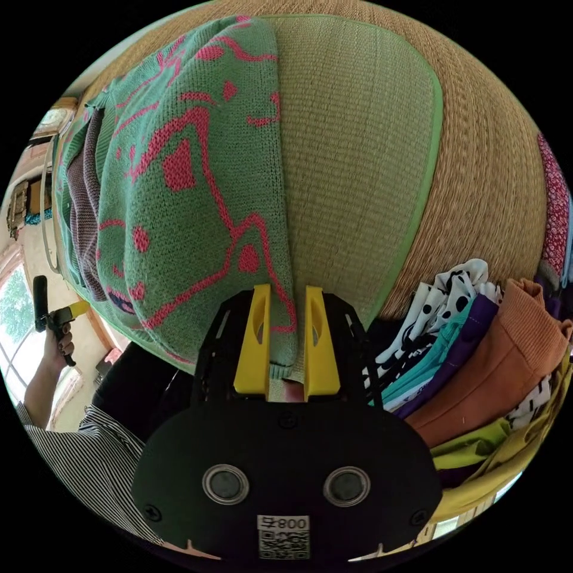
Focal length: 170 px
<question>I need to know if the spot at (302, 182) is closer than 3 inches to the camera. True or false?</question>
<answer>False.</answer>
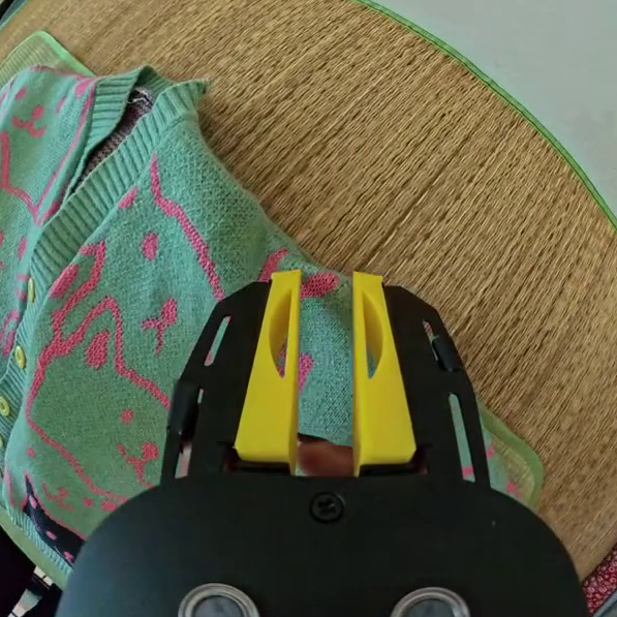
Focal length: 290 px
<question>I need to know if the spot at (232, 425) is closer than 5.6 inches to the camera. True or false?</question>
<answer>True.</answer>
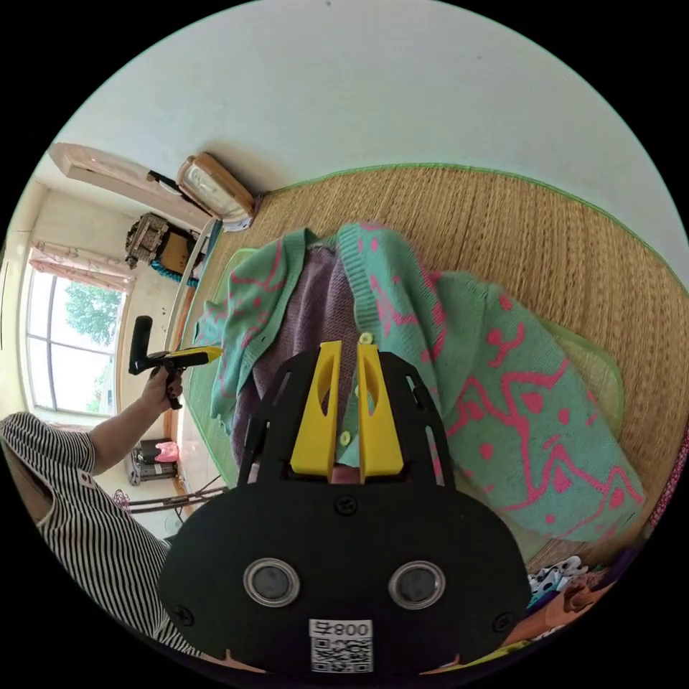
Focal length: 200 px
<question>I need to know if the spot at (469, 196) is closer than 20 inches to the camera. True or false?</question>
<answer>True.</answer>
